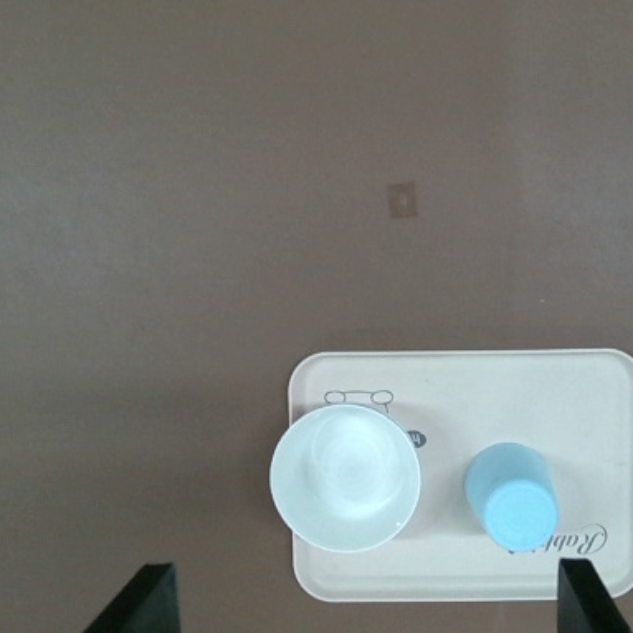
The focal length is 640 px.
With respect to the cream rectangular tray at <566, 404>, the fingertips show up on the left side of the frame.
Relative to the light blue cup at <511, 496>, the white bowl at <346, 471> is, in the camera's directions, 13.0 centimeters left, 0.3 centimeters up and 7.2 centimeters forward.
